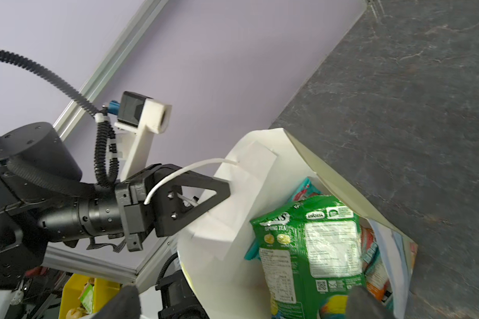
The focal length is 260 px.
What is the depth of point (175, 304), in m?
0.43
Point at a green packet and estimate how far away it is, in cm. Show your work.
Location: (308, 262)
Edge pixels: (265, 278), (362, 262)
Apparent size = sqrt((362 - 265)^2 + (278 - 262)^2) = 98 px
Physical size ≈ 11.9 cm
Distance = focal length * physical size / apparent size = 260 * 11.9 / 98 = 31.6 cm
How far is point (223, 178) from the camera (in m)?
0.30
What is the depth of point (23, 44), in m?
0.47
